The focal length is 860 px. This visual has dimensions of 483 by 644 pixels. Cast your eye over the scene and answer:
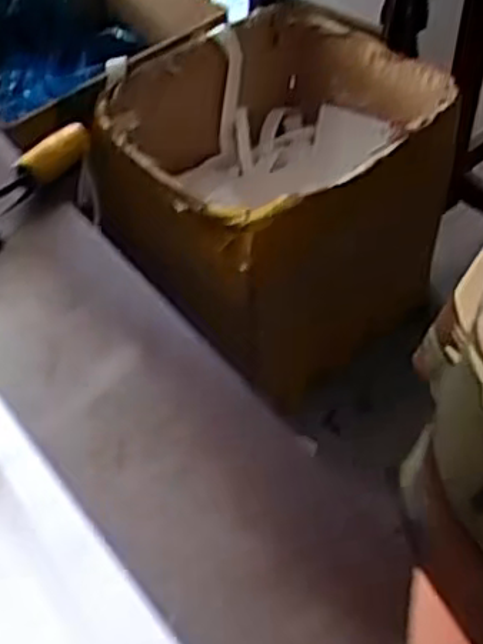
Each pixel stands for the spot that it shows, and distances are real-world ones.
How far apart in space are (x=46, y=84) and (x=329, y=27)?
0.578 m

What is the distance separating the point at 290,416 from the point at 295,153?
22.11 inches

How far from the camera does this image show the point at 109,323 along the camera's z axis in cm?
81.3

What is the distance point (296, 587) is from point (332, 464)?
96.9 cm

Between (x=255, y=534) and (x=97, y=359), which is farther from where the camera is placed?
(x=97, y=359)

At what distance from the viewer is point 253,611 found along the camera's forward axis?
1.986ft

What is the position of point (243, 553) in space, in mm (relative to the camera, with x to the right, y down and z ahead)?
(2, 174, 644)

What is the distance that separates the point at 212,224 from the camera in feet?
4.390

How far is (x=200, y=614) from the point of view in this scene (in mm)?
604

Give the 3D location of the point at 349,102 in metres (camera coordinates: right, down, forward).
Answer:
(0.205, -0.417, 1.646)

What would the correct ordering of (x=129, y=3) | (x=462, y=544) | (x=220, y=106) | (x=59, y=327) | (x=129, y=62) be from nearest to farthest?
1. (x=462, y=544)
2. (x=59, y=327)
3. (x=129, y=62)
4. (x=220, y=106)
5. (x=129, y=3)

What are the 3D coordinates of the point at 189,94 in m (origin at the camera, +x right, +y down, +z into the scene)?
(-0.096, -0.419, 1.600)

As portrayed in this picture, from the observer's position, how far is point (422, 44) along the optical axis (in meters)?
1.615

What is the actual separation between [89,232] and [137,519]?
0.335 meters

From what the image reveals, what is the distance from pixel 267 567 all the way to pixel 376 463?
3.351ft

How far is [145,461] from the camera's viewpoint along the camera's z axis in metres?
0.705

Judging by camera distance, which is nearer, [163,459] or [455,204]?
[163,459]

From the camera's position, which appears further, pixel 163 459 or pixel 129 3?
pixel 129 3

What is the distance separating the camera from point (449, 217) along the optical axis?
1945 mm

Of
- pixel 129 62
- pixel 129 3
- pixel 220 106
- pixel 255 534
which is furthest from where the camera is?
pixel 129 3

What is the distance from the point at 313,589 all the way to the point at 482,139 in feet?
4.955

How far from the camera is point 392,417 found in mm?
1756

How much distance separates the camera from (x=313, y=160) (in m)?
1.857
